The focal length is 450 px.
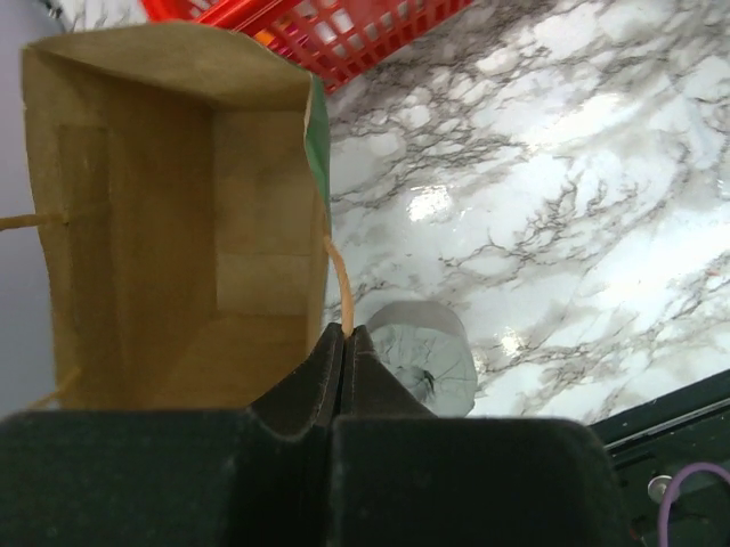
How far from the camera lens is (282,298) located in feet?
1.292

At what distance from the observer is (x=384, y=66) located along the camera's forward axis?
0.453m

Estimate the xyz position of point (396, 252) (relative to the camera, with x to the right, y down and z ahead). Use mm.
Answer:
(30, -28, 469)

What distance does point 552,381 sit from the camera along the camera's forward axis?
454mm

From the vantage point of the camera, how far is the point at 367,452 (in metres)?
0.032

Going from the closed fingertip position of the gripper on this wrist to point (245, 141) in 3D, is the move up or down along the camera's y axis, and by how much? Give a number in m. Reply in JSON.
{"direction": "up", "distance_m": 0.129}

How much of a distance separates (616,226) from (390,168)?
9.01 inches

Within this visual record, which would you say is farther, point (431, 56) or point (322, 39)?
point (431, 56)

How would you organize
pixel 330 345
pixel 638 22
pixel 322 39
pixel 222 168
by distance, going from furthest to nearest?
pixel 638 22
pixel 222 168
pixel 322 39
pixel 330 345

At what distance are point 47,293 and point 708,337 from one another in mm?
592

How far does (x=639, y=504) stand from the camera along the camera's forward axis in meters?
0.445

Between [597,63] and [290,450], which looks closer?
[290,450]

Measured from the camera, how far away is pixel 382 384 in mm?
93

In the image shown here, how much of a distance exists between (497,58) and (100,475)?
0.486 meters

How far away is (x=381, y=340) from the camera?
0.361 m

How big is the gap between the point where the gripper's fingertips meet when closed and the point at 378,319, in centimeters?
25.9

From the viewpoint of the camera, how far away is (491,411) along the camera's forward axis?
46.8 cm

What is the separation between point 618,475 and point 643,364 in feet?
0.379

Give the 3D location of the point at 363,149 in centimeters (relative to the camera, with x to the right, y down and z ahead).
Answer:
(-0.5, -13.4, 46.4)

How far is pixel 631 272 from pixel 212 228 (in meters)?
0.393

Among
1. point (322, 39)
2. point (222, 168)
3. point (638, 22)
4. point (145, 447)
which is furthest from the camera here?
point (638, 22)

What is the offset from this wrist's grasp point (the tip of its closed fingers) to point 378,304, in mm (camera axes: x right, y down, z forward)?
(17, 9, 328)

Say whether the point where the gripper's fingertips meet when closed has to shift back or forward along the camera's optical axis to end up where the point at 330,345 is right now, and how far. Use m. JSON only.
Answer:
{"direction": "back", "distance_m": 0.029}

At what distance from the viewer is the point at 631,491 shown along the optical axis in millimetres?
444

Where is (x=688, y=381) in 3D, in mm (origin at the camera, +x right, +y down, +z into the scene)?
(313, 100, 432)

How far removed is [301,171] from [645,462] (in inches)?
17.21

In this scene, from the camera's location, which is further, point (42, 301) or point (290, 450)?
point (42, 301)
